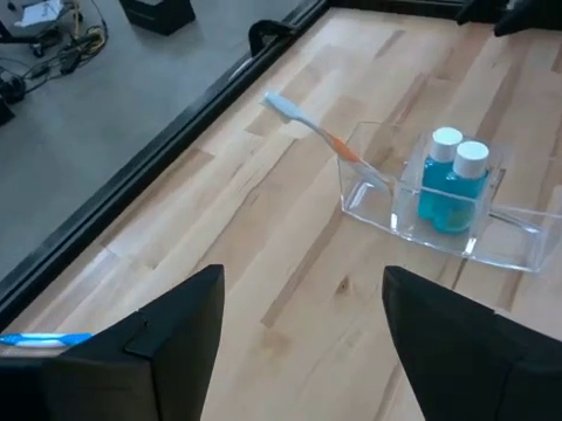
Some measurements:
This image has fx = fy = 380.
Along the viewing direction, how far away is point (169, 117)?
Approximately 207.2 centimeters.
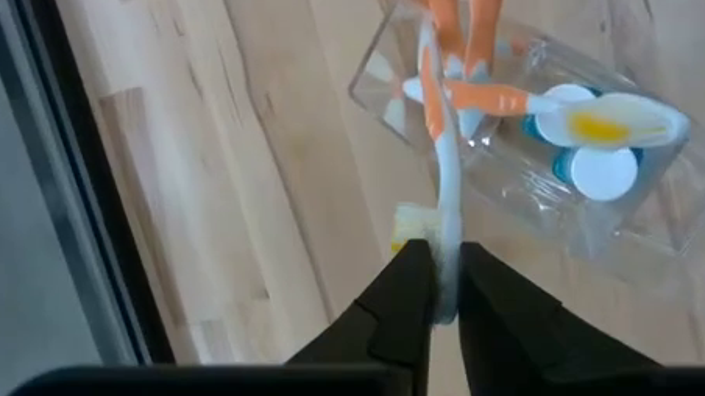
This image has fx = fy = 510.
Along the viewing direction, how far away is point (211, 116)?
Approximately 33.9 centimeters.
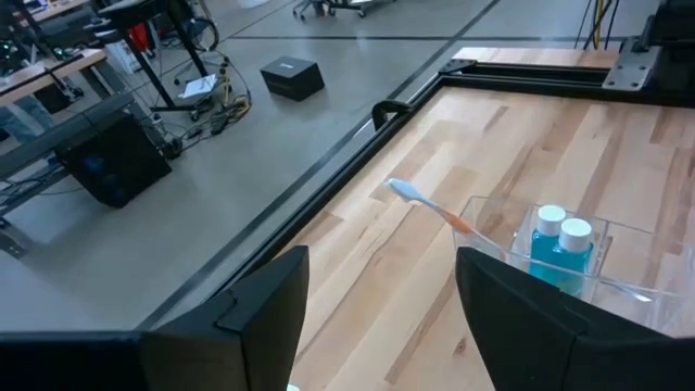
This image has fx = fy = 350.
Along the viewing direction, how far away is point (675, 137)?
Approximately 46.9 centimeters.
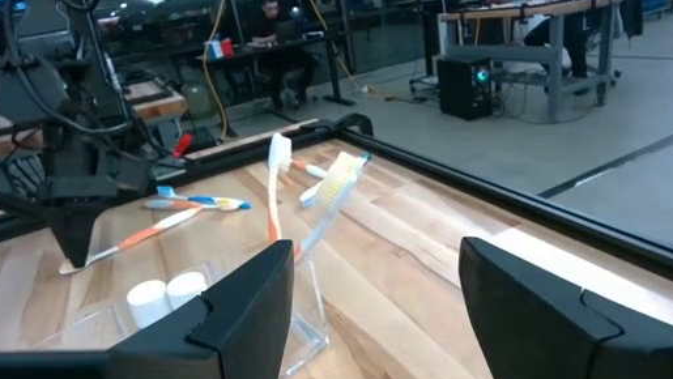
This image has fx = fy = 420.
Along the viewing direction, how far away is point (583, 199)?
Approximately 211.8 centimeters.
